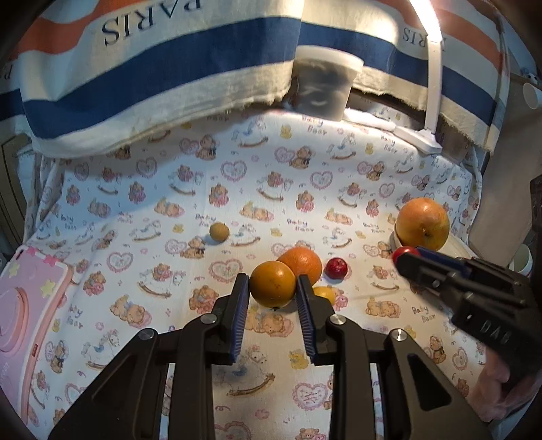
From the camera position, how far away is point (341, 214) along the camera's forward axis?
1.087ft

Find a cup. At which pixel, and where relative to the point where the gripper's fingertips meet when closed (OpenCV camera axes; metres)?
[323,84], offset (0.073, -0.229, 0.100)

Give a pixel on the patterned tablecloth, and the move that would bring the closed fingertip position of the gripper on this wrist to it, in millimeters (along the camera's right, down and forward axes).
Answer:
(236, 189), offset (-48, -89, 169)

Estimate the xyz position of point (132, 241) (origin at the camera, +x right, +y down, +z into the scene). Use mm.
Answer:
(-177, 20, 225)

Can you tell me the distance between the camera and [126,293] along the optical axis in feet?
0.549

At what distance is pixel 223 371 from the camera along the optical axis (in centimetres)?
13.2

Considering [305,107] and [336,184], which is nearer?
[305,107]

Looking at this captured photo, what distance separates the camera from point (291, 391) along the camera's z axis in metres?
0.124

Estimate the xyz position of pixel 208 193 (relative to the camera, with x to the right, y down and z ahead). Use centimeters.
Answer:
(-9.1, -4.9, 29.3)

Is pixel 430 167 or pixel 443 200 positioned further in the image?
pixel 443 200

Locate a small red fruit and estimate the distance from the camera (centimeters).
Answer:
(336, 268), 21.8 centimeters

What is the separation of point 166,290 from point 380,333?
0.189 m

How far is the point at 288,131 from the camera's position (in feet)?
0.829

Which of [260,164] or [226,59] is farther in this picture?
[260,164]

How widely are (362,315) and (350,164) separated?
21.7 cm

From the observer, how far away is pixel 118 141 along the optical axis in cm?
17.7

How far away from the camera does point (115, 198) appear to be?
0.854ft

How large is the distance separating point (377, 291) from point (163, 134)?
0.337m

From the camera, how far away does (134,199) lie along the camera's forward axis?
0.888 ft

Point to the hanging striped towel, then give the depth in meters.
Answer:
[152, 74], 0.154 meters

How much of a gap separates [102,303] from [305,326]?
202mm
